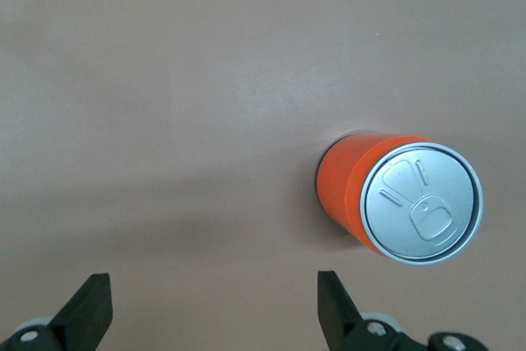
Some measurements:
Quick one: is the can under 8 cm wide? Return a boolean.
False
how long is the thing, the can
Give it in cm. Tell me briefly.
24.6 cm.
